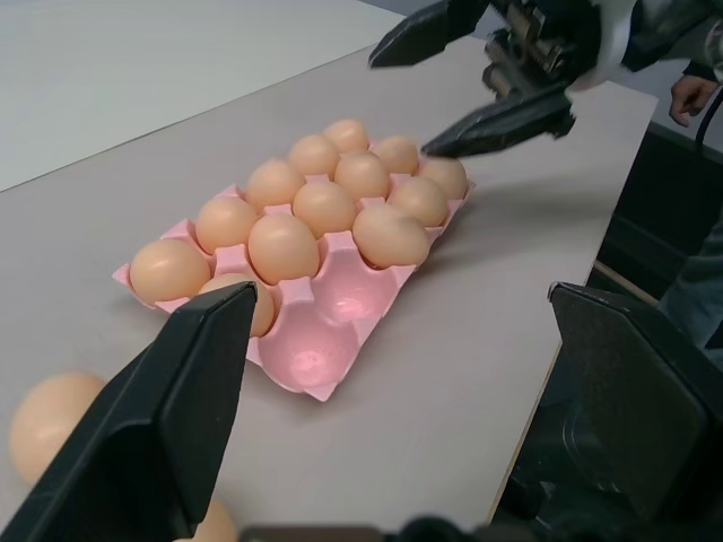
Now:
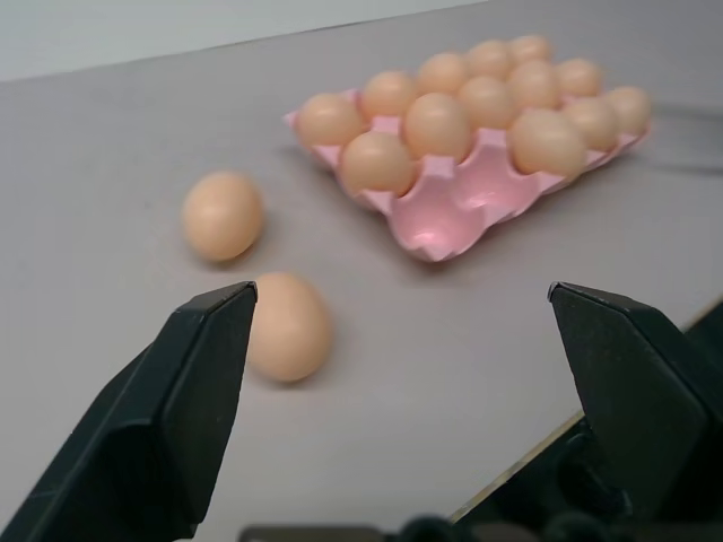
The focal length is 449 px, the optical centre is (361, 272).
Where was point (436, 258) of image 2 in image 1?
[323, 396]
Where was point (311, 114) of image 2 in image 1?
[146, 269]
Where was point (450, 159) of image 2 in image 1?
[306, 279]
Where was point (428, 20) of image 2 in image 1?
[242, 109]
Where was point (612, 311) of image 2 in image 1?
on the gripper
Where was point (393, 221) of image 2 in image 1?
[267, 367]
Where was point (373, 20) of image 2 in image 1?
[185, 120]
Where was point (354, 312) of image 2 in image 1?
[253, 479]
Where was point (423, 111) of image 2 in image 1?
[264, 234]
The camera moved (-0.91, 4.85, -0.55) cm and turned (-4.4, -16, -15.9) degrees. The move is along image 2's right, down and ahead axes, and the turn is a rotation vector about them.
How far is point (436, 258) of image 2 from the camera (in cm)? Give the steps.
Same point in image 1: (323, 396)
Lens distortion: small
Corrected for the turn = (323, 396) rotated by (4.4, 16, 15.9) degrees = (420, 363)
Shift in y = 363 − 258 = 105 px
Pixels from centre = 363 − 272 = 91 px
Depth = (focal length × move down − pixels from centre × move ahead) ÷ shift = (449 × 4.85 − 91 × (-0.55)) ÷ 105 = (2177.65 − (-50.05)) ÷ 105 = 2227.7 ÷ 105 = 21.2 cm
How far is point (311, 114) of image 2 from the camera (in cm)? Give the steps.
Same point in image 1: (146, 269)
Lens distortion: small
Corrected for the turn = (146, 269) rotated by (4.4, 16, 15.9) degrees = (295, 198)
Shift in y = 198 − 114 = 84 px
Pixels from centre = 198 − 272 = -74 px
Depth = (focal length × move down − pixels from centre × move ahead) ÷ shift = (449 × 4.85 − (-74) × (-0.55)) ÷ 84 = (2177.65 − 40.7) ÷ 84 = 2136.95 ÷ 84 = 25.4 cm
